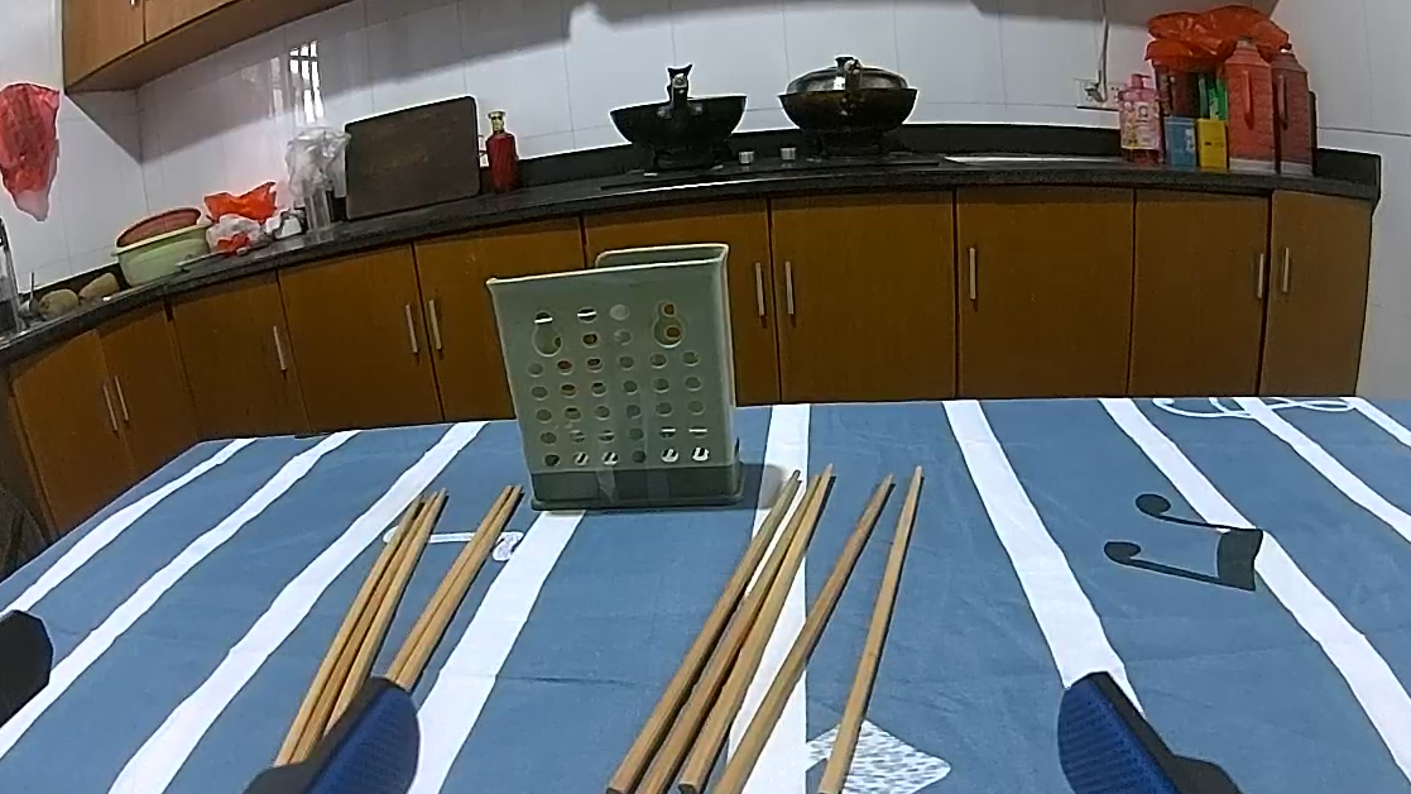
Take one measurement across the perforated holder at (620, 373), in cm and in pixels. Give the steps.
Physical size ~ 12.9 cm
Edges: (511, 387), (733, 371)
Apparent size = sqrt((733 - 511)**2 + (387 - 371)**2) = 223 px
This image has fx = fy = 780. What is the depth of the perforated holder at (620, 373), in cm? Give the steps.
Distance from the camera = focal length * physical size / apparent size = 780 * 12.9 / 223 = 45.1 cm
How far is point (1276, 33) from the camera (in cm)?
150.4
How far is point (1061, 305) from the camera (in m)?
1.53
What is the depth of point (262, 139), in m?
1.91
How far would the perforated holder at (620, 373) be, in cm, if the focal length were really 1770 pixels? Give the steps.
Distance from the camera = focal length * physical size / apparent size = 1770 * 12.9 / 223 = 102.4 cm
